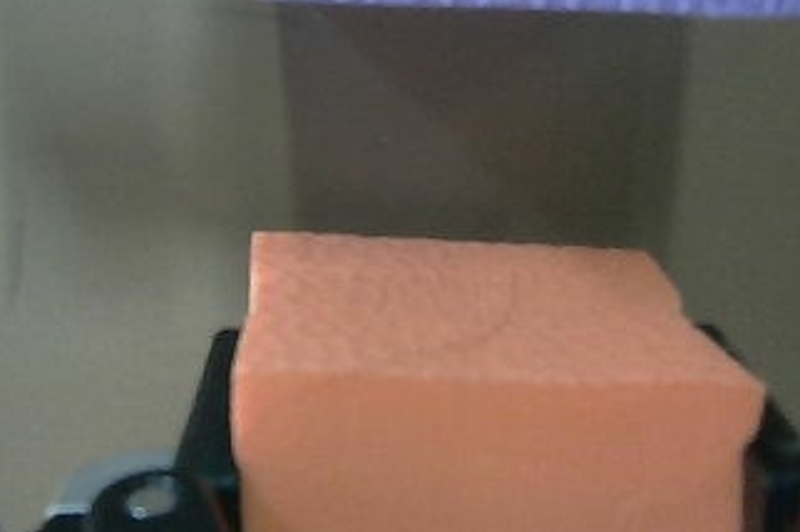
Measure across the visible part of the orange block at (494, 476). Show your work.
True size ≈ 5.2 cm
Edge pixels: (240, 464), (741, 489)
Size in pixels = √((741 - 240)² + (489 - 464)²) = 502 px
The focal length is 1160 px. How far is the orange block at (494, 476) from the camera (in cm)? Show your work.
Depth = focal length × true size / size in pixels = 1160 × 5.2 / 502 = 12.0 cm
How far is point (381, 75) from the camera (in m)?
0.180
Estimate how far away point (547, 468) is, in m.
0.115
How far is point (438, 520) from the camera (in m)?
0.115
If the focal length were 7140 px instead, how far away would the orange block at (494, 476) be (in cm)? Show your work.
Depth = focal length × true size / size in pixels = 7140 × 5.2 / 502 = 74.0 cm
